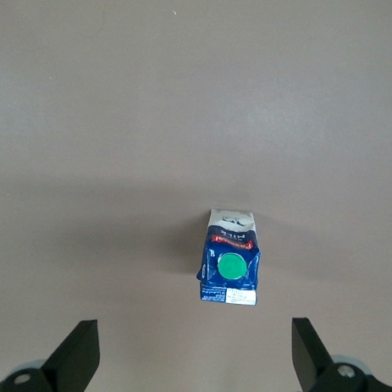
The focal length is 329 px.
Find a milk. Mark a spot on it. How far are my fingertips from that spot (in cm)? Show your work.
Where the fingertips would meet: pixel (195, 323), depth ≈ 16.4 cm
Milk: pixel (230, 267), depth ≈ 39.9 cm
Forward = object depth - fingertip depth = 39.9 - 16.4 = 23.5 cm
Right of the fingertips ≈ 2.8 cm
Down from the fingertips ≈ 1.6 cm
Total distance = sqrt(forward^2 + right^2 + down^2) = sqrt(23.5^2 + 2.8^2 + 1.6^2) = 23.7 cm
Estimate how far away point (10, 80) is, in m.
0.56
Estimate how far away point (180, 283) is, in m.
0.62
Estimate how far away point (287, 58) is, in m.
0.55
